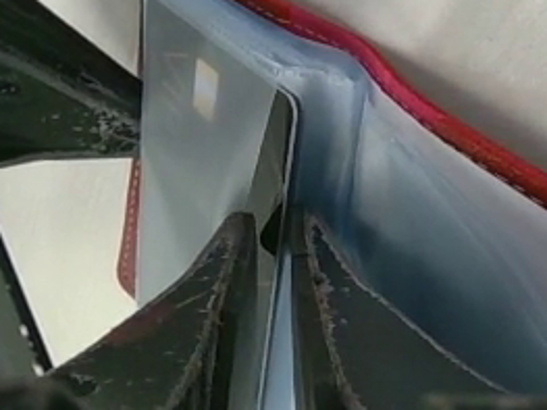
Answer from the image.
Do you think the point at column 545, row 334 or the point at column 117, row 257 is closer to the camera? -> point at column 545, row 334
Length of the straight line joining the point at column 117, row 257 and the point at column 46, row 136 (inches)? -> 2.7
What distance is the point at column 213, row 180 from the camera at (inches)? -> 6.7
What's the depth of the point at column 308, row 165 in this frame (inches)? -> 5.6
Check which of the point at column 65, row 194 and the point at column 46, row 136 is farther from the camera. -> point at column 65, row 194
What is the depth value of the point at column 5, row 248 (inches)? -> 14.6
